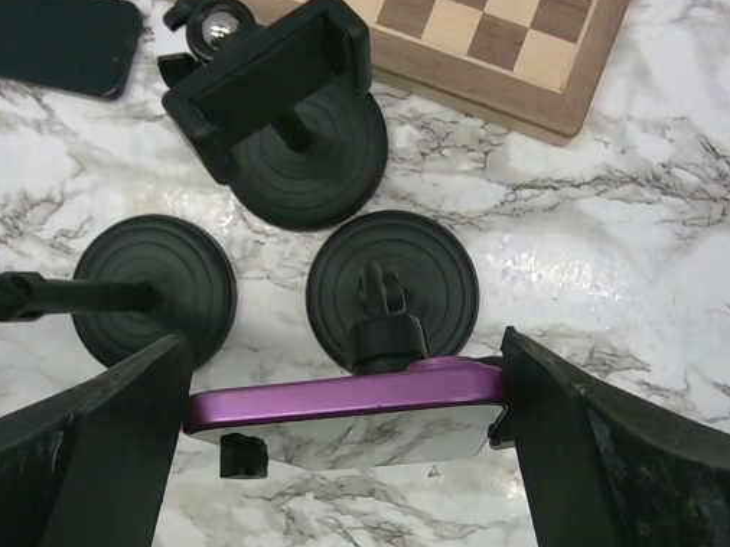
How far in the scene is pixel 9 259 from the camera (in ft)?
1.308

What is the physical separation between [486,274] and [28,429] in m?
0.315

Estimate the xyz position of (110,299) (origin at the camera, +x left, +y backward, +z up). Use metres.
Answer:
(0.143, -0.318, -0.015)

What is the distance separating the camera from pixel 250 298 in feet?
1.258

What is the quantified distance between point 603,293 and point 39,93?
415 millimetres

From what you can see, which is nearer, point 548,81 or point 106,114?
point 548,81

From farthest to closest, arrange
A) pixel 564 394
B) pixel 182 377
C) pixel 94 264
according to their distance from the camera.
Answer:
pixel 94 264 > pixel 182 377 > pixel 564 394

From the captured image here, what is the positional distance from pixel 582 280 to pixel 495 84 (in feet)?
0.450

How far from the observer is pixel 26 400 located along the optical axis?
0.393 metres

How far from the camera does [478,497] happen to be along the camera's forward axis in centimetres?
36.5

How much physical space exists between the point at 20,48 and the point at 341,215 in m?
0.262

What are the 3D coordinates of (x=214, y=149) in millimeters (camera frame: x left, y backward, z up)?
(50, -189, 41)

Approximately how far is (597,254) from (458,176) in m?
0.104

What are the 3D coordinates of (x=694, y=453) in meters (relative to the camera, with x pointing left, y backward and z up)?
(-0.042, -0.071, -0.023)

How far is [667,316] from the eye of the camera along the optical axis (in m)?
0.361

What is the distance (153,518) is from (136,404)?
0.094 ft

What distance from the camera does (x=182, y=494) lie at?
14.99 inches

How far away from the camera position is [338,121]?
0.366 metres

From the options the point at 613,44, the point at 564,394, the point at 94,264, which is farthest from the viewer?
the point at 94,264

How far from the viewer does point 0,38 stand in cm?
40.2

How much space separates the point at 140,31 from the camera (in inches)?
15.70

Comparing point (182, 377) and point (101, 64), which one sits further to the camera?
point (101, 64)

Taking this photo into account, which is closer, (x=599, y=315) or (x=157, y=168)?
(x=599, y=315)
